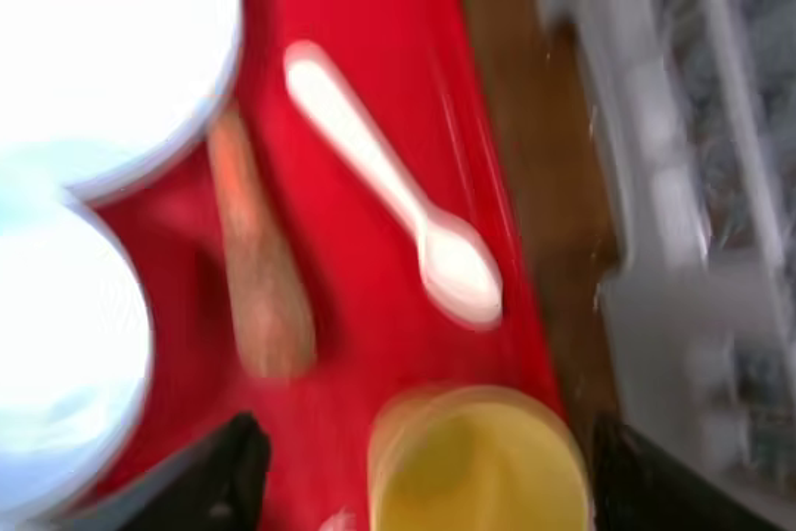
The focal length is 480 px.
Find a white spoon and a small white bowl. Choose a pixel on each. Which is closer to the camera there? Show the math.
White spoon: at (395, 174), depth: about 23.6 cm
Small white bowl: at (30, 354), depth: about 19.6 cm
Depths: 19.6 < 23.6
Closer to the camera: small white bowl
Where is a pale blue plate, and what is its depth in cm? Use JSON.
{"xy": [89, 74], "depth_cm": 21.2}
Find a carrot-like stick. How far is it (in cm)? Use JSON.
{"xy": [258, 254], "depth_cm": 20.1}
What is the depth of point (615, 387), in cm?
26.9
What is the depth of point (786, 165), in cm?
18.4
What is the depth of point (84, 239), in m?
0.190
